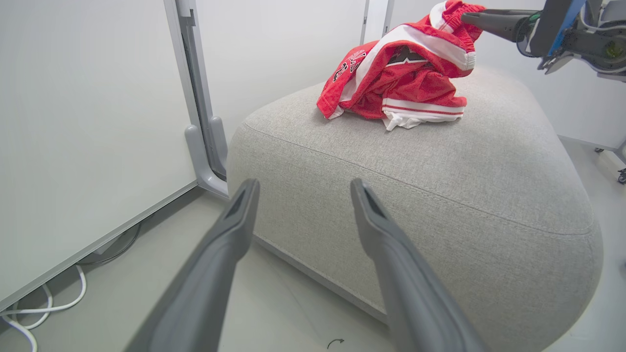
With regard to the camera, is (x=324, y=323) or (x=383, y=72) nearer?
(x=383, y=72)

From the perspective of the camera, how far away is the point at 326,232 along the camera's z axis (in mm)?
361

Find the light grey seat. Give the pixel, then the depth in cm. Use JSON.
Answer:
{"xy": [440, 171], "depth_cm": 29.2}

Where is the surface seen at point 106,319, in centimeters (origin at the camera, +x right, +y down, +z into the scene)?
(-40.8, 29.7, 44.7)

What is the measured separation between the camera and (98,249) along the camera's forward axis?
551 millimetres

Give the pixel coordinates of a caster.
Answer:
(622, 175)

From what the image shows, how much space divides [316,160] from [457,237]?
0.197 metres

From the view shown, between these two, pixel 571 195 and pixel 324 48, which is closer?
pixel 571 195

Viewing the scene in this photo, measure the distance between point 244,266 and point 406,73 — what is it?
0.520 m

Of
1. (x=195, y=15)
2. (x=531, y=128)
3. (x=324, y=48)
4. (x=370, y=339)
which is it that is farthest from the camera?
(x=324, y=48)

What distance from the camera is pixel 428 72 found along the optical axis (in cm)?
33.0

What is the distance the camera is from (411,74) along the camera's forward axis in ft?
1.095

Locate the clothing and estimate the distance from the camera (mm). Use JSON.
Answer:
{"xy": [406, 83], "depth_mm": 339}

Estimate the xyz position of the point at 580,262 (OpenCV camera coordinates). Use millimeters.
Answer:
(268, 94, 226)

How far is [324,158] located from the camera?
34.2cm

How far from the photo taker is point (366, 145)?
0.335 m

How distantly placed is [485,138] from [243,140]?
38.0 centimetres

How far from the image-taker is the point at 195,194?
0.770m

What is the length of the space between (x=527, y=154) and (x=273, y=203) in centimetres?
37.5

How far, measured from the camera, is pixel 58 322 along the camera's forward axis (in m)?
0.432

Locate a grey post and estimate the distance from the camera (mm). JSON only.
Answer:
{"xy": [204, 121], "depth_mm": 673}
